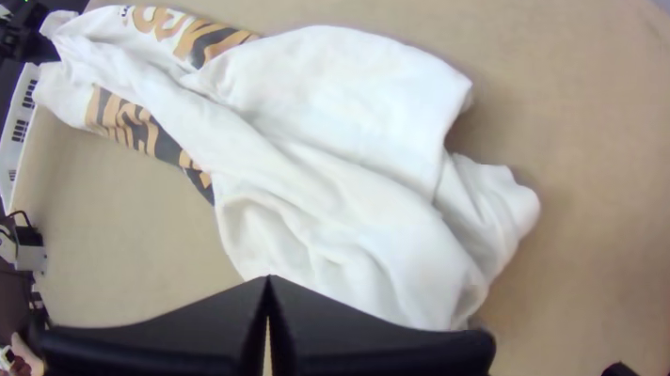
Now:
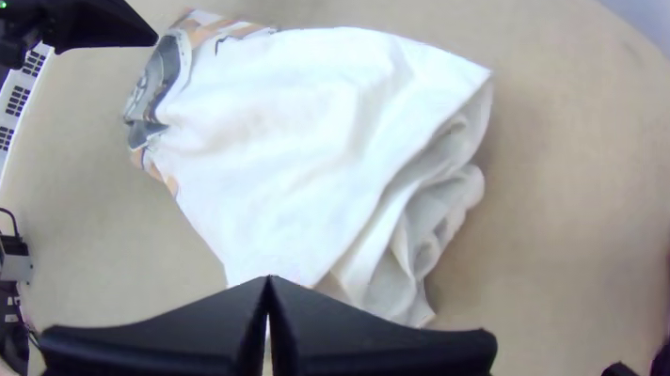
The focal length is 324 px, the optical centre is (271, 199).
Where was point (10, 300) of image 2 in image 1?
[33, 287]
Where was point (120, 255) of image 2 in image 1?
[127, 247]
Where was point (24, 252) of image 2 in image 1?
[39, 242]
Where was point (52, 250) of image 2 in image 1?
[65, 241]
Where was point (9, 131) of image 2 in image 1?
[26, 123]
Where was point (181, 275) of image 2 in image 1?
[182, 268]
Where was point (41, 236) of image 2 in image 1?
[55, 228]
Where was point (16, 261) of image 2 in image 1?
[30, 252]
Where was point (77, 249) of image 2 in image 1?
[87, 241]
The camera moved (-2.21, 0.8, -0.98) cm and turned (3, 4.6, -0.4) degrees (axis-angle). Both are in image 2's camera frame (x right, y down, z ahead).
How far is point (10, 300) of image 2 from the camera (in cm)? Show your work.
Match in image 1: (33, 287)
Lens distortion: too large to triangulate
Estimated depth ≈ 45.8 cm
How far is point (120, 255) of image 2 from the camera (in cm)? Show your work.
Match in image 1: (127, 247)
Lens distortion: too large to triangulate
Estimated depth ≈ 33.4 cm
